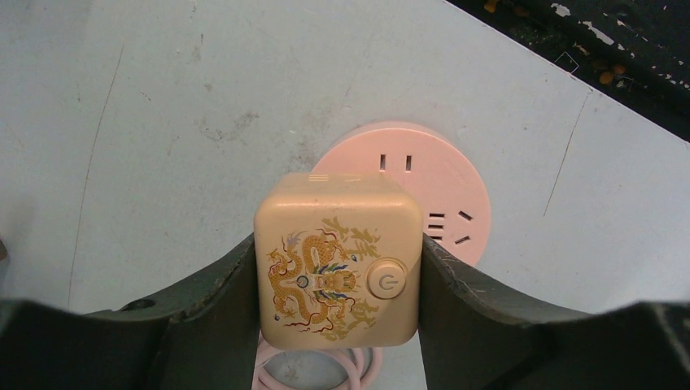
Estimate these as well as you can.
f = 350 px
How far does pixel column 395, row 124 lie from the point of view of this shot? No need to be exact.

19 centimetres.

How far does pixel column 22, row 78 lie from the point of view of this shot? No need to be exact.

19 centimetres.

How far does pixel column 165, row 88 lie from the point of view of this shot? No need to be exact.

19 centimetres.

How far does pixel column 226, row 180 lie from the point of view of this shot? No need to be exact.

21 centimetres.

How far does pixel column 141, row 149 lie from the point of view of this shot? No need to be exact.

20 centimetres.

How far does pixel column 383, row 50 lie from the point of view of this shot? No need to be exact.

18 centimetres.

What's the range from the camera to pixel column 104, row 210? No need to be exact.

22 centimetres.

